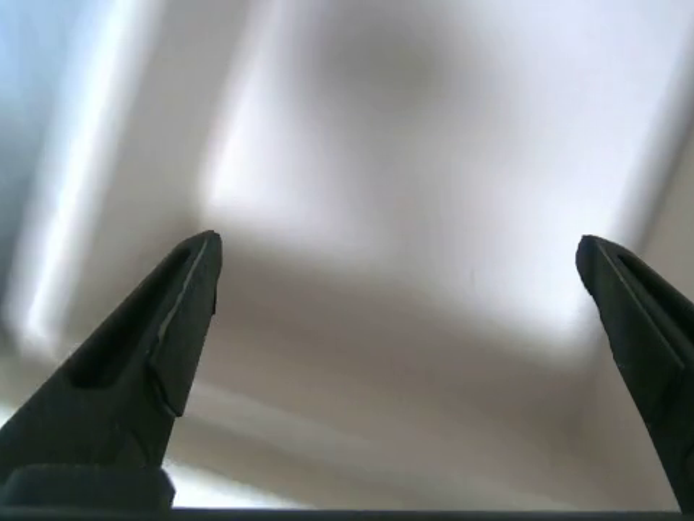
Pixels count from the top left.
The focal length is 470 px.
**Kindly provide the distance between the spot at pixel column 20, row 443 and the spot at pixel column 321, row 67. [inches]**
Approx. 12.8 inches.

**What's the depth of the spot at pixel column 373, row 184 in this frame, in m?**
Approx. 0.354 meters.

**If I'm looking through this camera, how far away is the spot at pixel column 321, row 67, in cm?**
Approx. 34.9 centimeters.

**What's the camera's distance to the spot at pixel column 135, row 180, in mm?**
Approx. 276 millimeters.

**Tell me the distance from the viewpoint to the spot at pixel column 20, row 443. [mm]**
Approx. 71 millimeters.

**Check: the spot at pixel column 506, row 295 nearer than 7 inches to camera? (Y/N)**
N.

